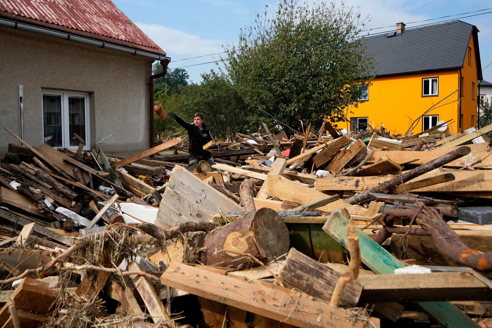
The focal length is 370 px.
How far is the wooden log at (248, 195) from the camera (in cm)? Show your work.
Opposite edges: (246, 178), (249, 212)
Physical span ≈ 37.7 cm
Span in the image = √((249 - 246)² + (212 - 178)²) = 34 px
Distance = focal length × physical span / span in the image = 370 × 37.7 / 34 = 410.3 cm
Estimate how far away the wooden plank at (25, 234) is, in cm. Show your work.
Opposite edges: (31, 222), (19, 246)
Physical span ≈ 34.0 cm
Span in the image = √((31 - 19)² + (246 - 222)²) = 27 px
Distance = focal length × physical span / span in the image = 370 × 34.0 / 27 = 465.9 cm
